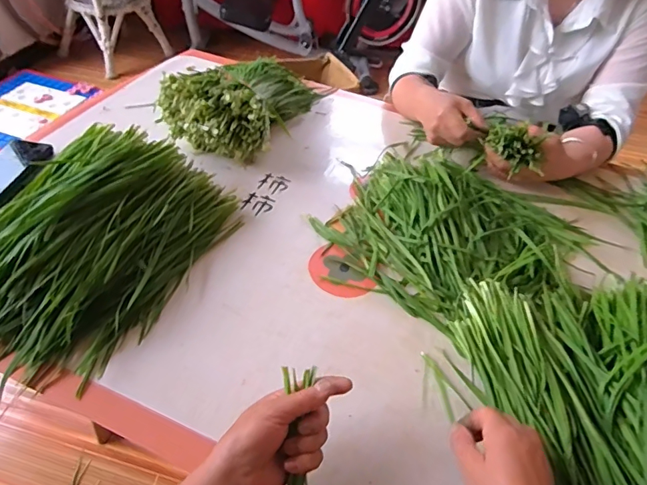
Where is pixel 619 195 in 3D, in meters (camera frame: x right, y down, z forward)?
(0.496, -0.077, 0.802)

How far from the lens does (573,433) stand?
440 mm

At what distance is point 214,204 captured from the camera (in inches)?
24.73

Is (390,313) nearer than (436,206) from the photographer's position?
Yes

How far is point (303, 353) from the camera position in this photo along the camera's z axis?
512mm

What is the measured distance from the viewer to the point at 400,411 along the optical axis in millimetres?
468

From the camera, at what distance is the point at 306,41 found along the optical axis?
2474 mm

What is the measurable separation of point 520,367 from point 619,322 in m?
0.154

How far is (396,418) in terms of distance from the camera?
462mm

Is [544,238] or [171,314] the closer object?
[171,314]

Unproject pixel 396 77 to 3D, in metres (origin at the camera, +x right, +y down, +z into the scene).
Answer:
(0.143, -0.327, 0.932)

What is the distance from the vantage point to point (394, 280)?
60.0cm

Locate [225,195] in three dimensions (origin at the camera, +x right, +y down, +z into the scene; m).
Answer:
(-0.143, -0.067, 0.645)

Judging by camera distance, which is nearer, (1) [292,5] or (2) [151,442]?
(2) [151,442]

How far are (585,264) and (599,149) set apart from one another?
10.09 inches

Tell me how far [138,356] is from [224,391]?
0.346 ft

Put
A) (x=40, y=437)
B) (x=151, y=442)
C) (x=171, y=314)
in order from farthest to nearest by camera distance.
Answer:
(x=40, y=437), (x=171, y=314), (x=151, y=442)

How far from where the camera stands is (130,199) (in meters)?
0.556

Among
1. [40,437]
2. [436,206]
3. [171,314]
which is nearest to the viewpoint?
[171,314]

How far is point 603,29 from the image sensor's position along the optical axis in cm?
84.8

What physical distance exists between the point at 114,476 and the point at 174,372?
74.8 cm

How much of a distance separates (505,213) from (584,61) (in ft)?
1.238

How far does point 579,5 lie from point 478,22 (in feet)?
0.540
